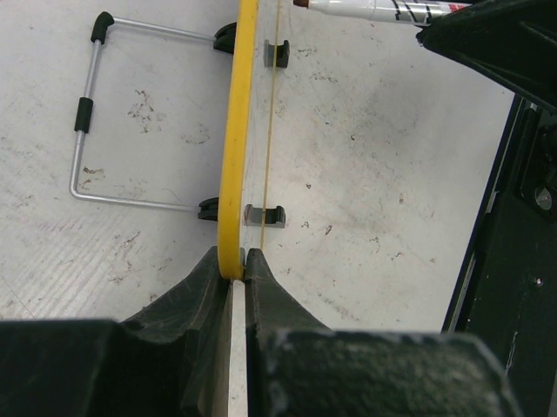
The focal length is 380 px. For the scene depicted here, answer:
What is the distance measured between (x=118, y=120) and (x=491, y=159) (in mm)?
422

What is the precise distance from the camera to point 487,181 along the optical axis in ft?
1.51

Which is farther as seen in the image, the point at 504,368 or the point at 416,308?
the point at 504,368

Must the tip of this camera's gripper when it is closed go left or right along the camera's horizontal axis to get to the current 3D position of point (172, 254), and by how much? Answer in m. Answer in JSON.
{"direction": "left", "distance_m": 0.066}

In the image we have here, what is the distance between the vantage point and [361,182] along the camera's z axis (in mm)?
381

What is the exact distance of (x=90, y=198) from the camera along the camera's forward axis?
0.27m

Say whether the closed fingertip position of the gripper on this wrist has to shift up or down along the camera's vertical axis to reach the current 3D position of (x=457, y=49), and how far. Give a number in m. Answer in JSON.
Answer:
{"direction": "up", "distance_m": 0.092}

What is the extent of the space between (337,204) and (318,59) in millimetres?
154

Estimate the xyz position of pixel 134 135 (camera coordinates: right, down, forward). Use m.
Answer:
(-0.116, -0.058, 0.295)

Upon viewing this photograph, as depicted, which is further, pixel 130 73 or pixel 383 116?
pixel 383 116

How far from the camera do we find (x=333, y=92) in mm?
392

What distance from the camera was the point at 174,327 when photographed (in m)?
0.07

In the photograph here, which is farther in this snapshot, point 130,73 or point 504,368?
point 504,368

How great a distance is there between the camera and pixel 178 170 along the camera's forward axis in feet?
1.00

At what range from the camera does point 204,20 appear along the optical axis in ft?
1.13

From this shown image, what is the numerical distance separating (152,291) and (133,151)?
0.365 ft

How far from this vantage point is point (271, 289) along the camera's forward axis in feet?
0.32

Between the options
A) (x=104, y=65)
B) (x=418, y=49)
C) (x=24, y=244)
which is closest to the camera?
(x=24, y=244)

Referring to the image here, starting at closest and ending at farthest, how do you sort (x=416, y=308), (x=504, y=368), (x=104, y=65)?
1. (x=104, y=65)
2. (x=416, y=308)
3. (x=504, y=368)

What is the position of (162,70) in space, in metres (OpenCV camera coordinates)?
(-0.100, -0.119, 0.317)

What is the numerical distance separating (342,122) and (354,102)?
0.03 meters

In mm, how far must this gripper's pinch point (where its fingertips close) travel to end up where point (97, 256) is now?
165

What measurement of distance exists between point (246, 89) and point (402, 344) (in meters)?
0.08

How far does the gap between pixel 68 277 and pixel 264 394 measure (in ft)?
0.89

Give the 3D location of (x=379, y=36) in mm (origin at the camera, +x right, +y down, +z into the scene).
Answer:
(113, -196, 438)

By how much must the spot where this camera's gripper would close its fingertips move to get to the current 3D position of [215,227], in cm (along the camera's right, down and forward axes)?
(-3.6, -0.3, 15.9)

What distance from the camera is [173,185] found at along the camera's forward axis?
0.986 ft
